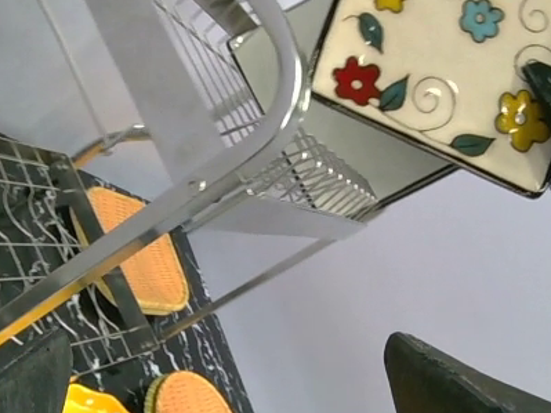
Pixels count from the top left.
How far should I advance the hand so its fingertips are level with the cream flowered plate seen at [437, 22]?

Approximately 34.1cm.

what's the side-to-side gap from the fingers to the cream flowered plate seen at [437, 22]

15.6cm to the right, approximately.

